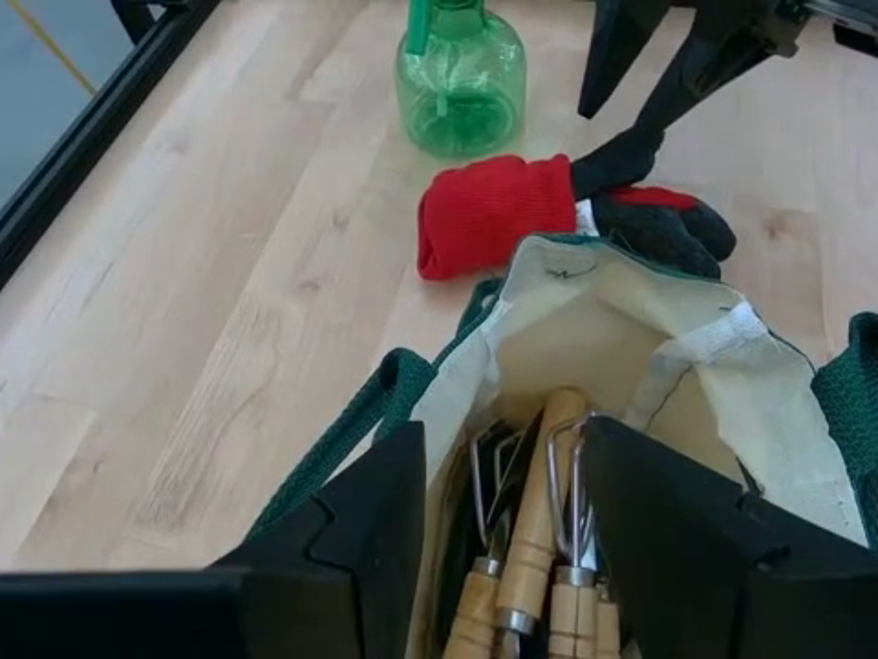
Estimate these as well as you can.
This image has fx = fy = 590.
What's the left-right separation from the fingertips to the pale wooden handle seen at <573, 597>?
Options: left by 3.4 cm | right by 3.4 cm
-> right by 3.4 cm
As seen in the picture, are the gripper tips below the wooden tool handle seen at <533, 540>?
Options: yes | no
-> no
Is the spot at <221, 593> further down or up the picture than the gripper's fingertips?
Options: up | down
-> down
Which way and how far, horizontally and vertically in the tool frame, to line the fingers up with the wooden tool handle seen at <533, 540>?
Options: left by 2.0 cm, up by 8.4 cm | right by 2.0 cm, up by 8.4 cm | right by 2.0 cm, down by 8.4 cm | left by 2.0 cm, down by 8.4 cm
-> right by 2.0 cm, down by 8.4 cm
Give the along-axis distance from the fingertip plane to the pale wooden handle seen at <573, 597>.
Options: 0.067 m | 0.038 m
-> 0.067 m
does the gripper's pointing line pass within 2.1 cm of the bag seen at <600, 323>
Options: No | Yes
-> No
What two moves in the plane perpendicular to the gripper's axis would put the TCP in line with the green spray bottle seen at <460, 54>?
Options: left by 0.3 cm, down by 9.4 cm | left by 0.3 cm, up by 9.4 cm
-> left by 0.3 cm, up by 9.4 cm
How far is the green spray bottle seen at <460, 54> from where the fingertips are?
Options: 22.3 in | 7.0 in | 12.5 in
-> 12.5 in
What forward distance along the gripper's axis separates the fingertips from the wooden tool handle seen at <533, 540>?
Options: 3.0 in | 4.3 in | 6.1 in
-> 3.0 in
